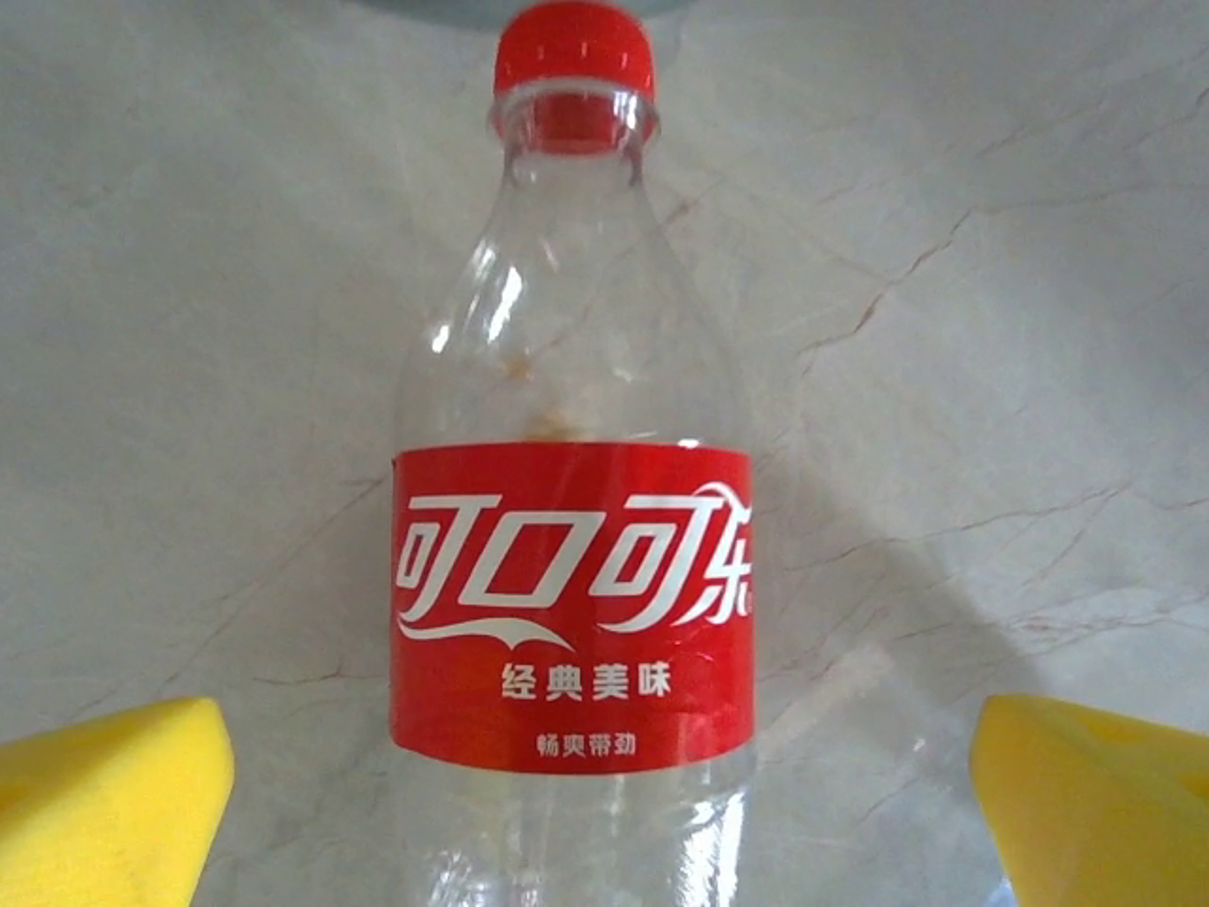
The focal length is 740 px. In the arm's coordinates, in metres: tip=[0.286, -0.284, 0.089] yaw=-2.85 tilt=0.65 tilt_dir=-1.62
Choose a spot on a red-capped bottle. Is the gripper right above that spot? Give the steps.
Red-capped bottle: pixel (573, 603)
Going straight down, the gripper lands at: (588, 726)
Gap right in the image ≈ -0.002 m
Gap up in the image ≈ 0.016 m
Image right, in the arm's axes = (cos(yaw), sin(yaw)) = (cos(-2.85), sin(-2.85)) = (-0.958, -0.287)
Image up, in the arm's axes = (-sin(yaw), cos(yaw)) = (0.287, -0.958)
Move = gap right * image right + gap up * image up = -0.002 * (-0.958, -0.287) + 0.016 * (0.287, -0.958) = (0.007, -0.015) m
Target = tip + move = (0.286, -0.284) + (0.007, -0.015) = (0.293, -0.299) m
Length of the move = sqrt(0.007^2 + (-0.015)^2) = 0.017 m
Lined up (within 0.02 m)? 0.017 < 0.02, so yes
